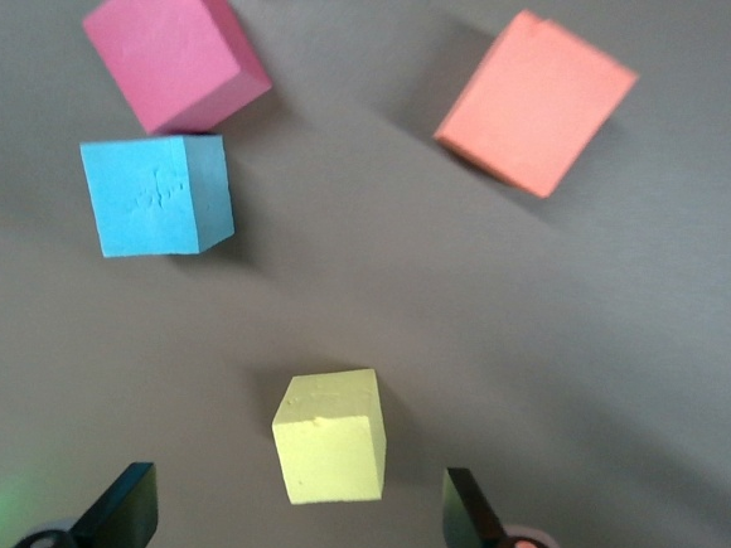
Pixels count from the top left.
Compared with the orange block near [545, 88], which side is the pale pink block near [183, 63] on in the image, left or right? left
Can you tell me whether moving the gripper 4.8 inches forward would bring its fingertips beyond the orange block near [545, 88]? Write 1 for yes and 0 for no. 1
